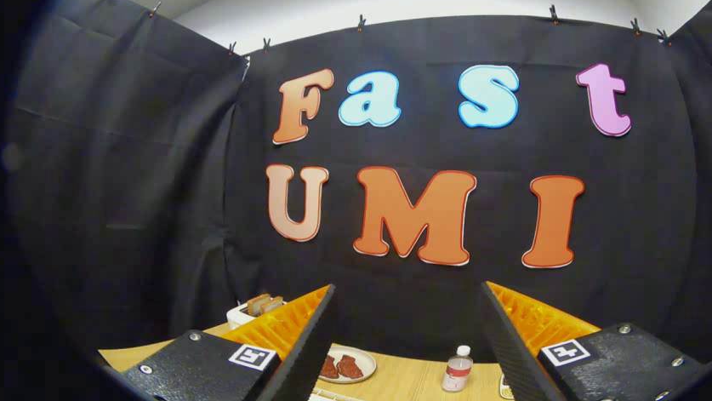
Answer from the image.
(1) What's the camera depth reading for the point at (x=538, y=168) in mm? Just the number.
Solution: 610
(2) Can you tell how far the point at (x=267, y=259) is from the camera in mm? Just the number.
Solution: 1018
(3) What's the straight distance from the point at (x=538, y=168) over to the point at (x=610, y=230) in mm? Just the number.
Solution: 297
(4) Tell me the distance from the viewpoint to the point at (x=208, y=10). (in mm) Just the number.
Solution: 1539
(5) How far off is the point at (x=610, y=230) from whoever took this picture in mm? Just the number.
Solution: 509
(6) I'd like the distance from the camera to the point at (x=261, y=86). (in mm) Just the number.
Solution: 1080
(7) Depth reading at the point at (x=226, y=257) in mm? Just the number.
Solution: 1053
